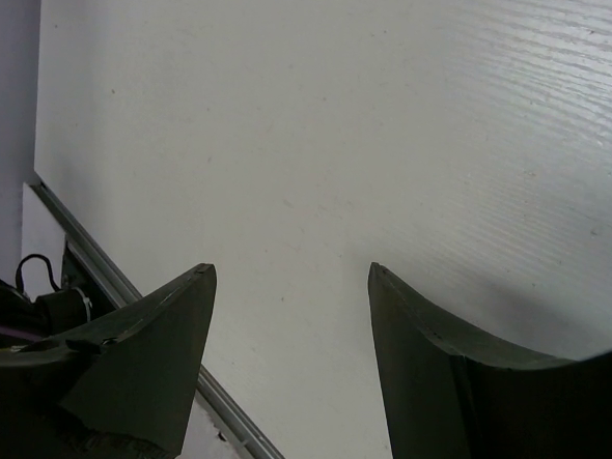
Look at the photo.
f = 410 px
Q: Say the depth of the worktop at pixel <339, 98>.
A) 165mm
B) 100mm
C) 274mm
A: C) 274mm
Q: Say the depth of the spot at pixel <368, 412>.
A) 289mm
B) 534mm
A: A) 289mm
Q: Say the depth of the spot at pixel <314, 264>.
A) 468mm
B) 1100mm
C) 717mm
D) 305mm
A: D) 305mm
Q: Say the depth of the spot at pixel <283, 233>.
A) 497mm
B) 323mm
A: B) 323mm
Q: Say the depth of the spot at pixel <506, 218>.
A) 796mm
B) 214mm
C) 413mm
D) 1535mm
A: B) 214mm
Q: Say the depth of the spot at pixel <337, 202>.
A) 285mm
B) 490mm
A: A) 285mm
